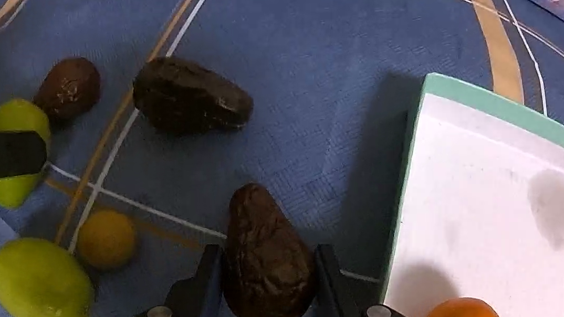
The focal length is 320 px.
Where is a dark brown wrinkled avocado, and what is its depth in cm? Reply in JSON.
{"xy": [270, 283], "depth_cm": 10.1}
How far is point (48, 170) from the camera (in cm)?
14.6
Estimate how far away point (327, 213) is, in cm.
13.4
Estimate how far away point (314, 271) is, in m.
0.106
